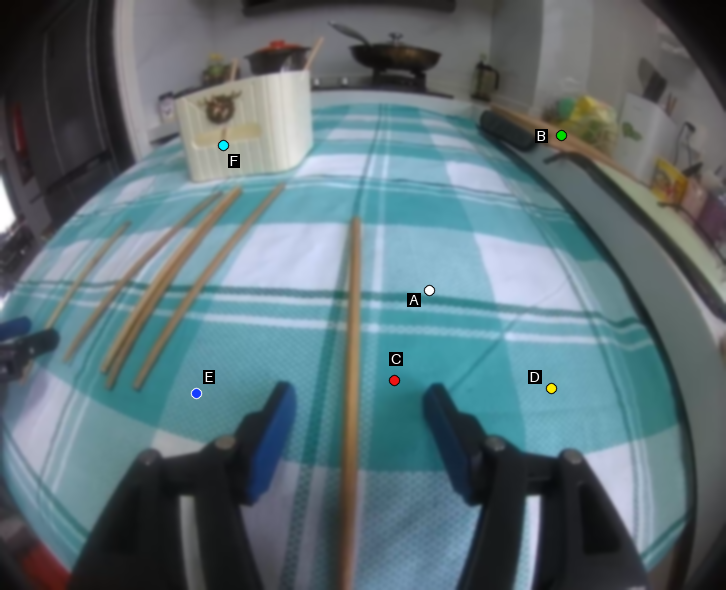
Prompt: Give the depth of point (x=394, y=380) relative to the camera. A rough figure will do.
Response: About 13 cm

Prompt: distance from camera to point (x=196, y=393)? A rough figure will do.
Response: About 12 cm

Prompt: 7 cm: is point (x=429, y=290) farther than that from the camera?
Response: Yes

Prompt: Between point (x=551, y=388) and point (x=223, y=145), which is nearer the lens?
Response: Point (x=551, y=388)

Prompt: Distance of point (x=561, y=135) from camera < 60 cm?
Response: Yes

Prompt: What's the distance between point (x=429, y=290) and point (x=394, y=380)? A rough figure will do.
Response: About 6 cm

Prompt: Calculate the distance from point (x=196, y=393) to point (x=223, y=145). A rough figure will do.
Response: About 28 cm

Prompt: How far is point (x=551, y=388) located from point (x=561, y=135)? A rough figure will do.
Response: About 42 cm

